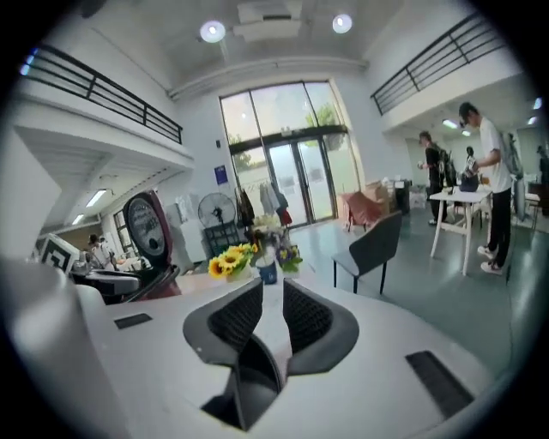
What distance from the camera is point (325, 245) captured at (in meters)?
2.211

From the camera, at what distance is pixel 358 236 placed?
7.015 feet

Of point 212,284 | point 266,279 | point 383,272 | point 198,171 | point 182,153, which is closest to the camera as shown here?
point 266,279

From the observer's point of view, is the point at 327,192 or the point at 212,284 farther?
the point at 327,192

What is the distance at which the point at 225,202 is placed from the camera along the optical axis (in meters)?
3.060

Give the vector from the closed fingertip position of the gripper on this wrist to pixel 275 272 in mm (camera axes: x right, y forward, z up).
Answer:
(13, 365, -156)

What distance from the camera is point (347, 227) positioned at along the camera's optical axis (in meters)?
2.478

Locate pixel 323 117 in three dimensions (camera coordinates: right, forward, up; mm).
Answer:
(1430, 3075, 2878)

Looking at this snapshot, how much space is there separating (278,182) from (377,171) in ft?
9.383

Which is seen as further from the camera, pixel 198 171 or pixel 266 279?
pixel 198 171

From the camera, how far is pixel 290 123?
3.076 m

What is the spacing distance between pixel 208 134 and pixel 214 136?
224 millimetres

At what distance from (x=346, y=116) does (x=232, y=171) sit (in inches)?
139.78

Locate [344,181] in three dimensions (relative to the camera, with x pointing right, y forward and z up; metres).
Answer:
(1.993, 3.362, 1.026)

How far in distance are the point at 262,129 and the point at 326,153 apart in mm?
1875

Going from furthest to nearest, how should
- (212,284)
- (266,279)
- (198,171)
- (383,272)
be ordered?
(198,171)
(383,272)
(212,284)
(266,279)

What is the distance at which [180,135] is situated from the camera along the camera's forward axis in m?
2.728

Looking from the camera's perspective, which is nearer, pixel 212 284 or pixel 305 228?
pixel 212 284

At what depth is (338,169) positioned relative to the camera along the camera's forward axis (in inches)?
130.47

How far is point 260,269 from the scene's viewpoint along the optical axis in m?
0.451

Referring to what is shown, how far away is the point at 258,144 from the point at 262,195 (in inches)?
56.50

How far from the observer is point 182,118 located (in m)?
2.683

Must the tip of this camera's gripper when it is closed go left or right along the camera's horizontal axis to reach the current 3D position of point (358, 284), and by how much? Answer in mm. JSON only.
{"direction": "right", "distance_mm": 867}

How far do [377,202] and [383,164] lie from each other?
2.211 meters

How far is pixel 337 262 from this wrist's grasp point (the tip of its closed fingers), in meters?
1.077

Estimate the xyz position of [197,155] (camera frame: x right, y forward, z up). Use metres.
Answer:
(-1.999, 2.921, 1.617)

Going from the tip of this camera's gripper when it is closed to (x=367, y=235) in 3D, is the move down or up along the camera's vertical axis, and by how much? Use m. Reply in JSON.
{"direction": "down", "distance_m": 0.047}
